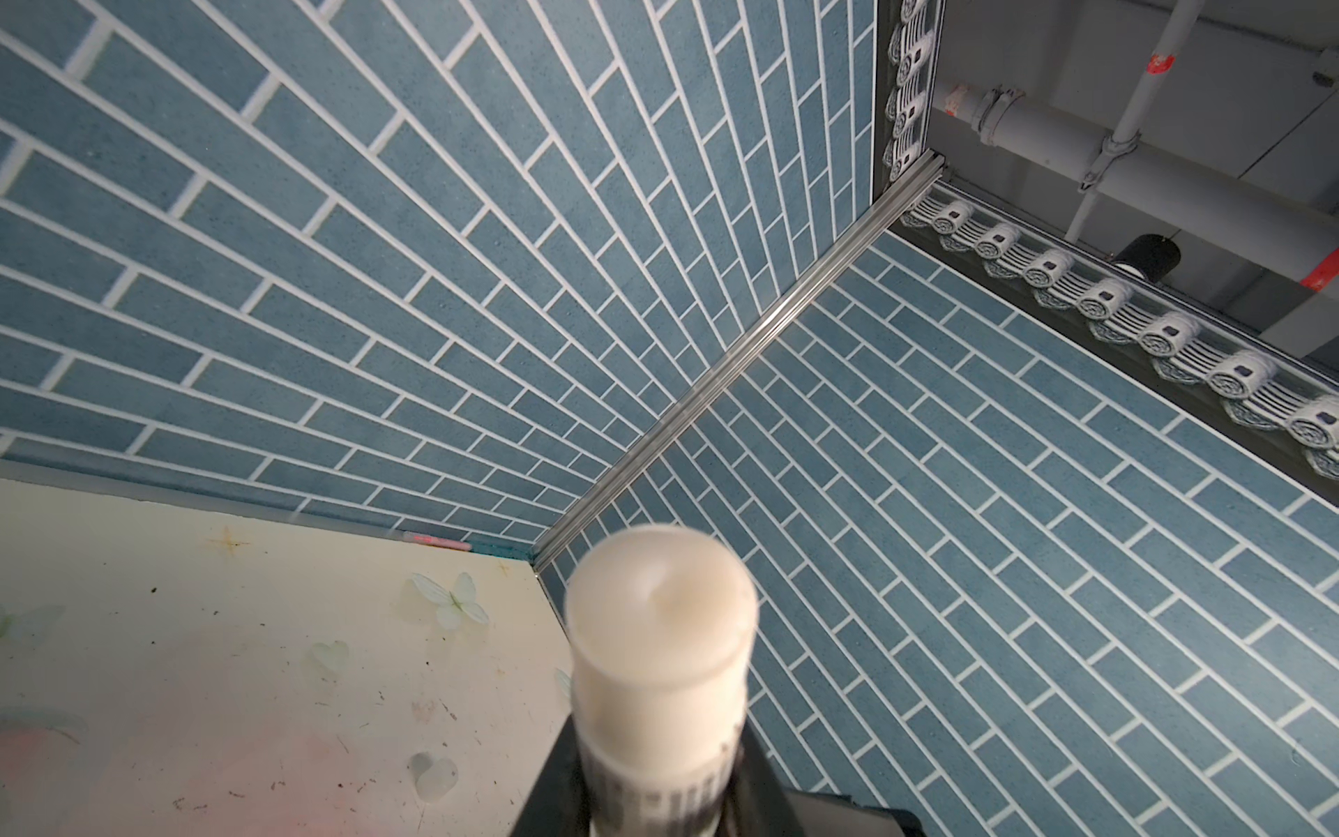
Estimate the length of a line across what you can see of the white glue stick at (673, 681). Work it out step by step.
True span ≈ 2.1 cm
Endpoints: (572, 681), (745, 681)
Span in the image = 745 − 572 = 173 px
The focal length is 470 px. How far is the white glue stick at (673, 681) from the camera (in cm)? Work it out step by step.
Distance from the camera = focal length × true span / span in the image = 470 × 2.1 / 173 = 5.7 cm
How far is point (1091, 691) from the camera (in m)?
0.542
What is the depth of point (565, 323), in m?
0.580
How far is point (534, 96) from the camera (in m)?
0.400
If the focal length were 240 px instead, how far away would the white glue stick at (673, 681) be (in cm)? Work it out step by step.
Distance from the camera = focal length × true span / span in the image = 240 × 2.1 / 173 = 2.9 cm
